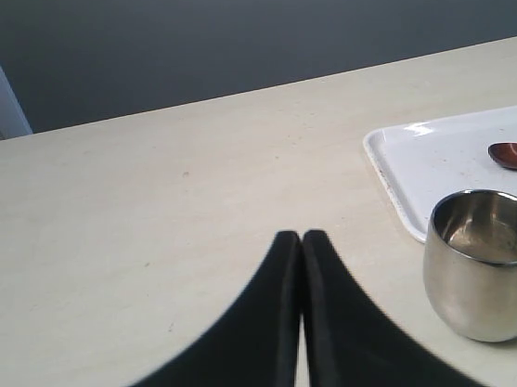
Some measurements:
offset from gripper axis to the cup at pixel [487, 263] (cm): right: 11; down: 9
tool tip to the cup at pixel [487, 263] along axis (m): 0.13
